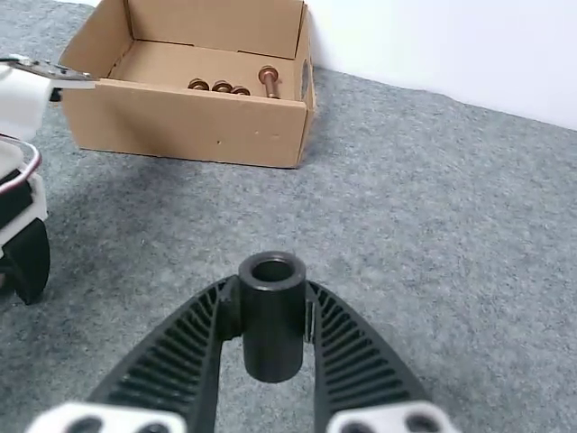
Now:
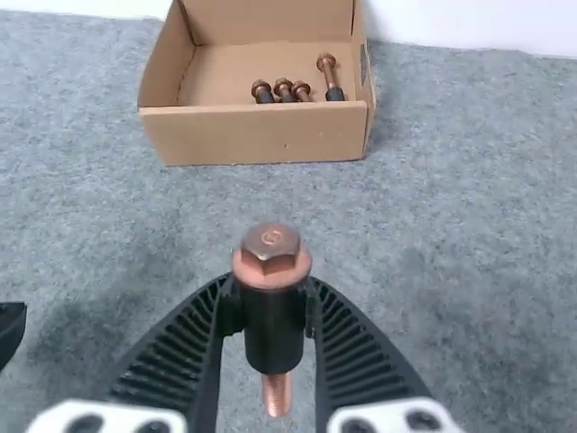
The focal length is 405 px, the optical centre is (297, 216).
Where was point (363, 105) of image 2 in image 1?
[303, 106]
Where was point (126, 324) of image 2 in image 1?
out of view
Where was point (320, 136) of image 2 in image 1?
[256, 135]
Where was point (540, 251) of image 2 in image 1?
[461, 271]
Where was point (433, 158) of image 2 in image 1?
[365, 176]
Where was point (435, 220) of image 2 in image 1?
[364, 233]
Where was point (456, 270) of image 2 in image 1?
[382, 282]
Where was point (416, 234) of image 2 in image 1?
[345, 245]
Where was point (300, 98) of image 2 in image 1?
hidden
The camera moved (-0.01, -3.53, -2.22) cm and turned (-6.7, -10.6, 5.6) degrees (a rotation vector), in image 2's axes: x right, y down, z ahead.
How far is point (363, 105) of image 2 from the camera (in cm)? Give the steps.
Match in image 1: (303, 106)
Lens distortion: small
Corrected for the turn = (303, 106) rotated by (6.7, 10.6, -5.6) degrees = (367, 47)
Shift in y = 47 - 105 = -58 px
Pixels from centre = 47 - 216 = -169 px
Depth = (focal length × move down - pixels from centre × move ahead) / shift = (405 × (-3.53) - (-169) × (-2.22)) / (-58) = (-1429.65 - 375.18) / (-58) = -1804.83 / (-58) = 31.1 cm
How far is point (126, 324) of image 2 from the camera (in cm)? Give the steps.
Match in image 1: out of view, so can't triangulate
Depth ≈ 30.2 cm
